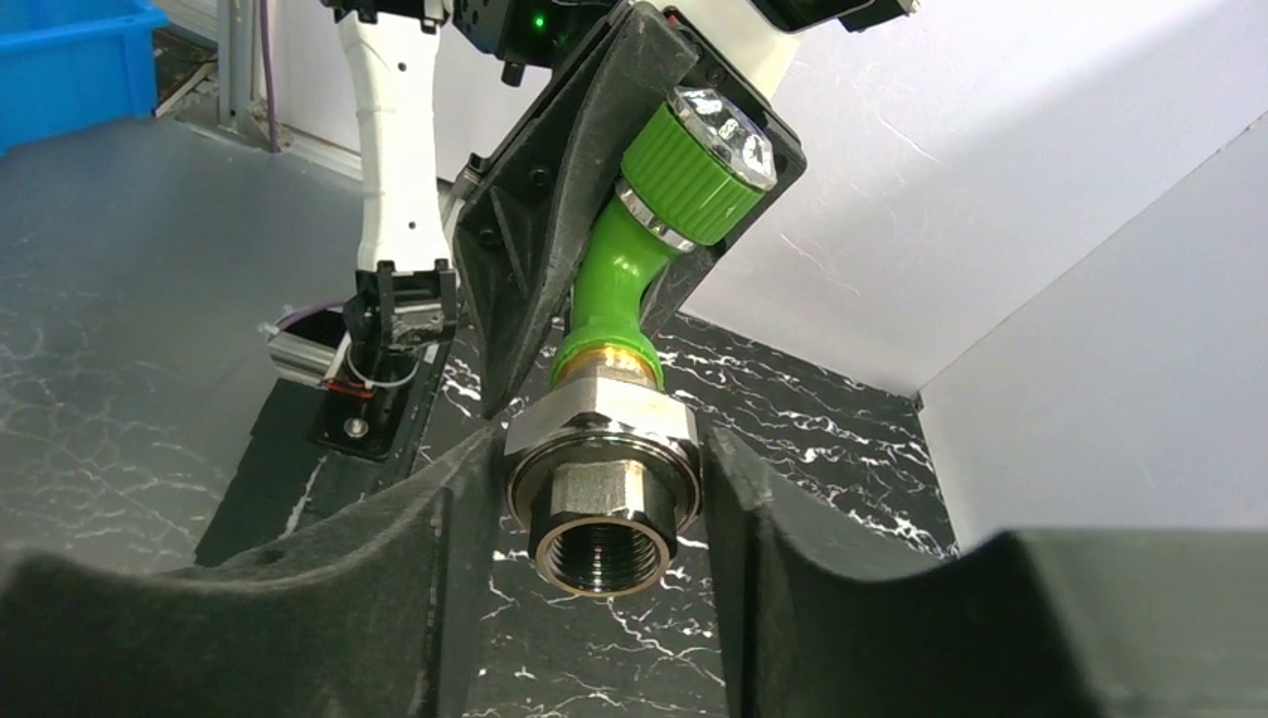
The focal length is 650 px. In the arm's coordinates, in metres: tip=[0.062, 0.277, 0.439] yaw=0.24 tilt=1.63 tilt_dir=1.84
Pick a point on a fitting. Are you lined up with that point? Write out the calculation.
Fitting: at (600, 442)
Going straight down, the gripper lands at: (601, 442)
Gap right in the image ≈ -0.010 m
Gap up in the image ≈ -0.019 m
Image right, in the arm's axes = (cos(yaw), sin(yaw)) = (cos(0.24), sin(0.24)) = (0.971, 0.238)
Image up, in the arm's axes = (-sin(yaw), cos(yaw)) = (-0.238, 0.971)
Move = gap right · image right + gap up · image up = -0.010 · (0.971, 0.238) + (-0.019) · (-0.238, 0.971) = (-0.005, -0.021) m
Target = tip + move = (0.062, 0.277) + (-0.005, -0.021) = (0.057, 0.256) m
Distance to move = √((-0.005)² + (-0.021)²) = 0.022 m
Lined up (within 0.02 m)? 0.022 ≥ 0.02, so no
